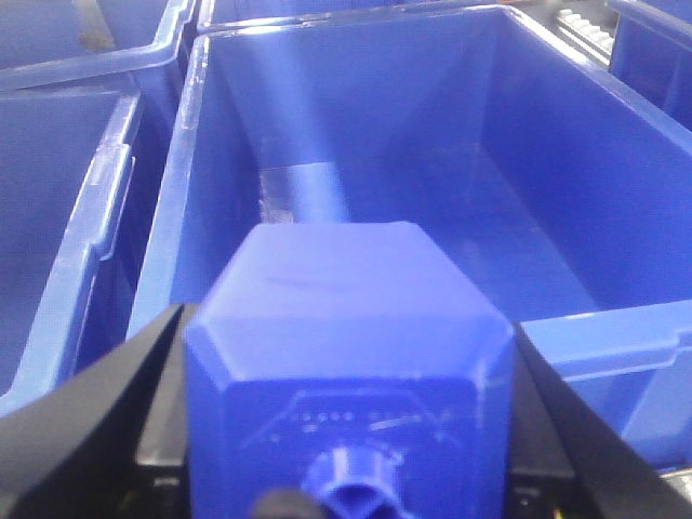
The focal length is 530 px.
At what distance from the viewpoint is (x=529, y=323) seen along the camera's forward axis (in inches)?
9.29

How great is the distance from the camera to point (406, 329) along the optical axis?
0.072m

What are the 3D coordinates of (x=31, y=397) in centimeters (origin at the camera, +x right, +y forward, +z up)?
(-12.8, 22.9, -6.9)

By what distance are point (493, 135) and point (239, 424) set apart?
619 mm

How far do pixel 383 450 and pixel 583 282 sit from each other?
46.1cm

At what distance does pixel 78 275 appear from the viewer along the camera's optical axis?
286mm

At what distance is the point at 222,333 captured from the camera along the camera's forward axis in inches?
2.78

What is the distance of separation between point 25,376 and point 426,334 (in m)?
0.227

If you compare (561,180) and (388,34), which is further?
(388,34)

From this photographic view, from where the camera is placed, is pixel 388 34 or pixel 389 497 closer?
pixel 389 497

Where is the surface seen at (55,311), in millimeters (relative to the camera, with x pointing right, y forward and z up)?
(-137, 266, -38)

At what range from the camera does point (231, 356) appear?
0.067m

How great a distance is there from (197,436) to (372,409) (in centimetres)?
2.5

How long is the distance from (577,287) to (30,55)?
76.4cm

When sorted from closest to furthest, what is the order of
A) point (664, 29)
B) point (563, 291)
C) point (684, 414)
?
point (684, 414) < point (563, 291) < point (664, 29)

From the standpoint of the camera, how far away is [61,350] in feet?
0.815

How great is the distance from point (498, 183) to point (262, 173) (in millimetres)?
280

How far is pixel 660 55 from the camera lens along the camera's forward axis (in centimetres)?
53.9

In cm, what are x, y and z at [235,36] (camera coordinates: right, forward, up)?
(-10.5, 57.4, 21.3)

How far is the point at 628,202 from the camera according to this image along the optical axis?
0.404 m

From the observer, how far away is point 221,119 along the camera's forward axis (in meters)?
0.529

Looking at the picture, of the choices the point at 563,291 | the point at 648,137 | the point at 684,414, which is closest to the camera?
the point at 684,414
